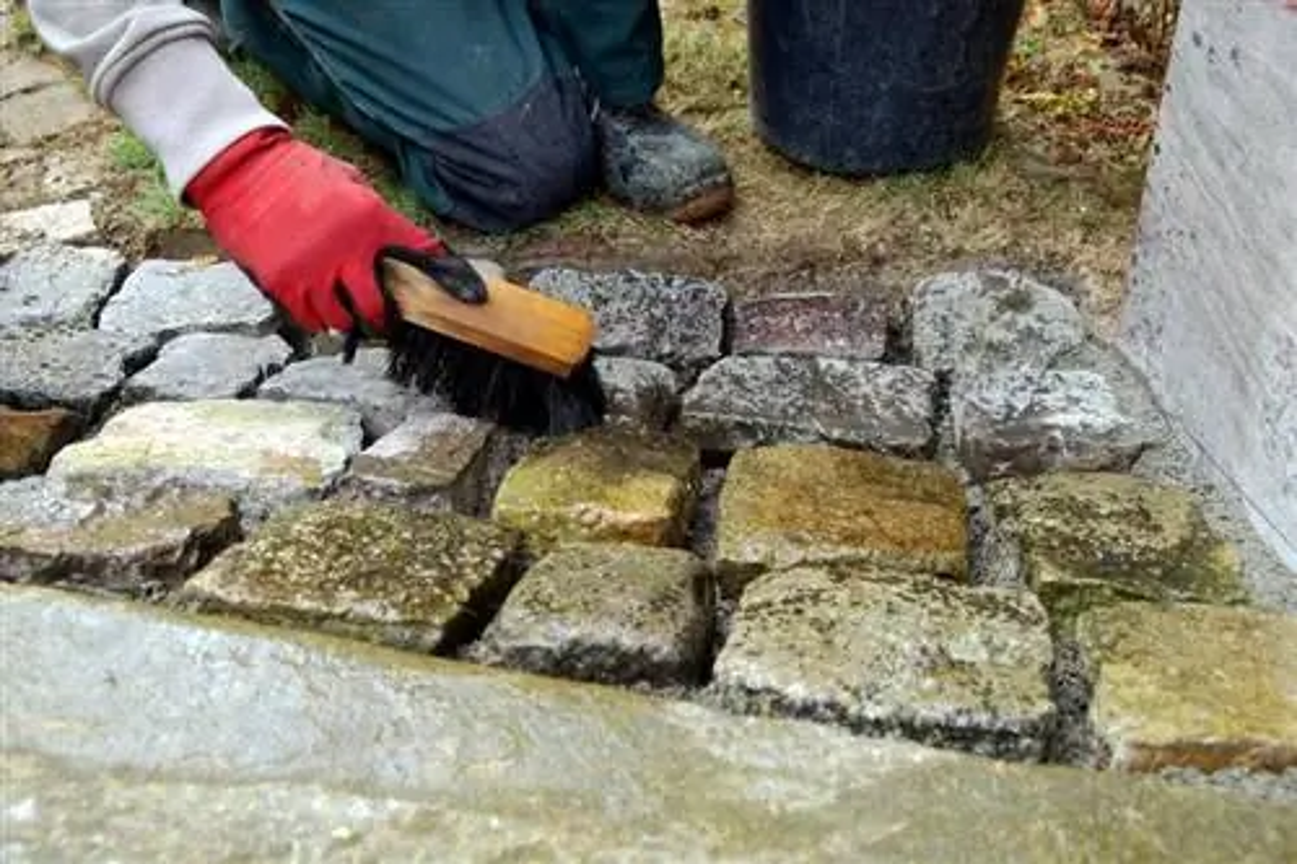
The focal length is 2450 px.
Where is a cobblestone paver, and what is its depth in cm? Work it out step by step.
Location: (608, 616)
Edges: (483, 634), (712, 608)
Size in the image = sqrt((712 - 483)^2 + (634 - 608)^2) = 230 px
True size ≈ 12.9 cm
Distance = focal length * true size / size in the image = 2450 * 12.9 / 230 = 137.4 cm
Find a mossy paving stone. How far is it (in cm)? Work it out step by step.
Location: (364, 574)
Edges: (177, 592), (514, 572)
Size in the image = sqrt((514 - 177)^2 + (592 - 572)^2) = 338 px
True size ≈ 19.5 cm
Distance = focal length * true size / size in the image = 2450 * 19.5 / 338 = 141.3 cm
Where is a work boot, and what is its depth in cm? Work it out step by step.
Location: (662, 164)
Edges: (597, 125), (727, 206)
Size in the image = sqrt((727 - 597)^2 + (206 - 125)^2) = 153 px
True size ≈ 12.1 cm
Distance = focal length * true size / size in the image = 2450 * 12.1 / 153 = 193.8 cm
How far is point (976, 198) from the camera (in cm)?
193.9
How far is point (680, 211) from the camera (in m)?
1.932
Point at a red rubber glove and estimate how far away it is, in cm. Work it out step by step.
Location: (304, 229)
Edges: (214, 159), (387, 302)
Size in the image = sqrt((387 - 214)^2 + (302 - 159)^2) = 224 px
True size ≈ 14.2 cm
Distance = focal length * true size / size in the image = 2450 * 14.2 / 224 = 155.3 cm
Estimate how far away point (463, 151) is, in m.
1.937
